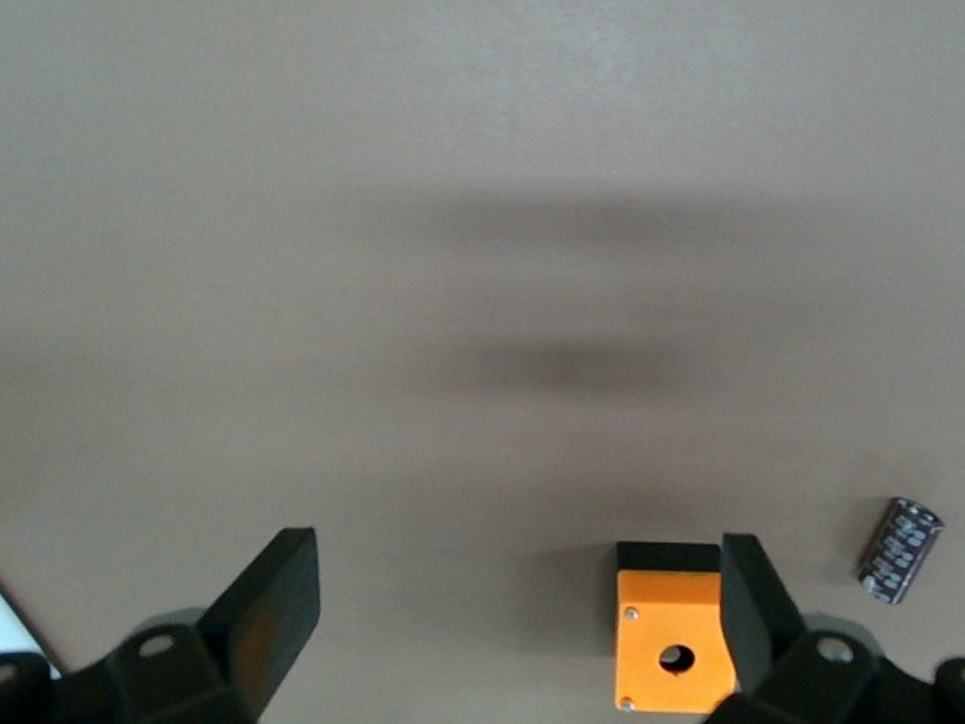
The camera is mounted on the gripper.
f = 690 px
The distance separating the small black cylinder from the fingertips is 35.9 cm.
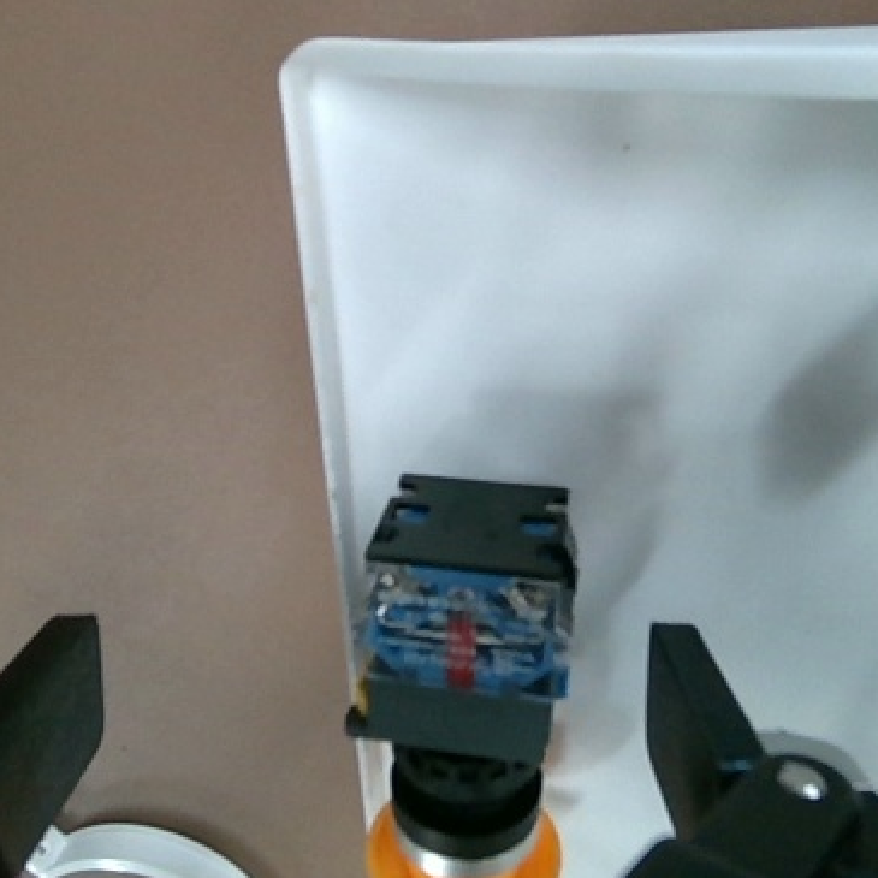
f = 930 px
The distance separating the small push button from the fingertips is 1.5 cm.
